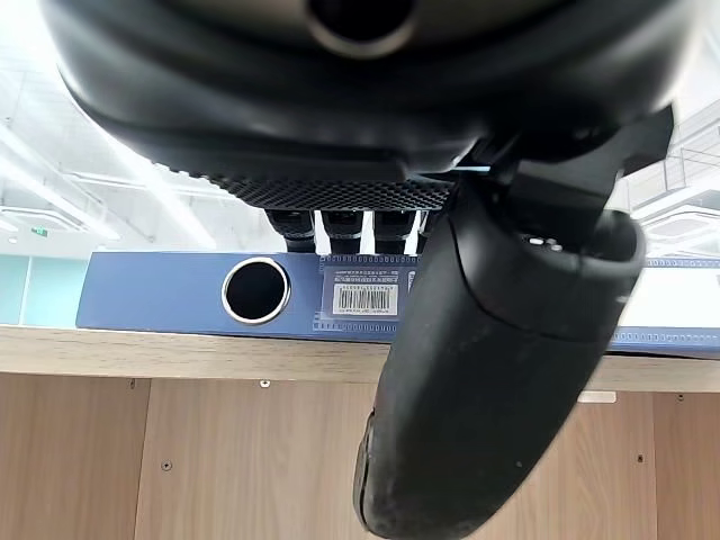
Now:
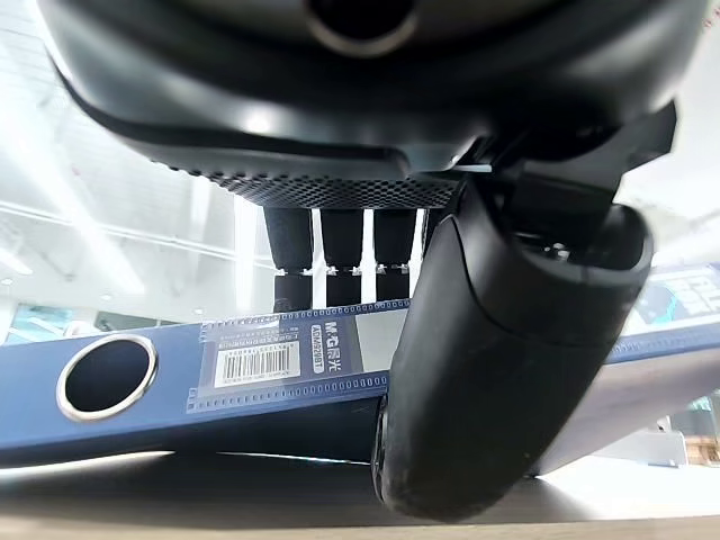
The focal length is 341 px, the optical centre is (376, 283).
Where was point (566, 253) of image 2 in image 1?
on the gripper
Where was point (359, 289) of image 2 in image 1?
hidden
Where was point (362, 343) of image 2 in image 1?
hidden
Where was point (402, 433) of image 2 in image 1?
on the gripper
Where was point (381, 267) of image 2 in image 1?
hidden
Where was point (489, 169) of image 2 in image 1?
on the gripper
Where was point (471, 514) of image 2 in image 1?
on the gripper
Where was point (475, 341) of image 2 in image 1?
on the gripper
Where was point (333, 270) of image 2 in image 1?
hidden
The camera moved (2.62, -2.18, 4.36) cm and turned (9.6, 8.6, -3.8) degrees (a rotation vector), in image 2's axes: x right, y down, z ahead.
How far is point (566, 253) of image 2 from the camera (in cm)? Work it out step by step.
In image 1: it moves with the camera, so can't triangulate
Estimated depth ~ 5.5 cm
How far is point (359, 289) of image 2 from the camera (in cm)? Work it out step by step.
In image 1: hidden, so can't triangulate
Estimated depth ~ 15.6 cm
